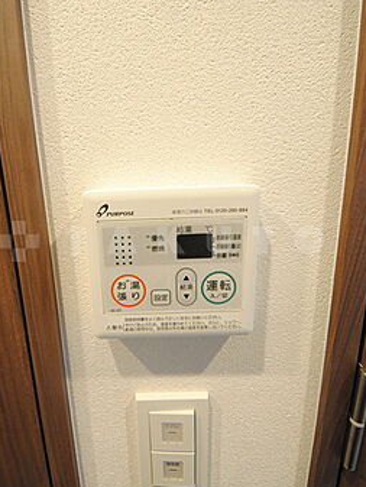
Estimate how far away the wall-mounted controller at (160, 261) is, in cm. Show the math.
Endpoints: (90, 261), (257, 261)
Actual span ~ 13.6 cm
Span in the image = 257 - 90 = 167 px
Focal length ~ 230 px
Distance from the camera = focal length * actual span / span in the image = 230 * 13.6 / 167 = 18.7 cm
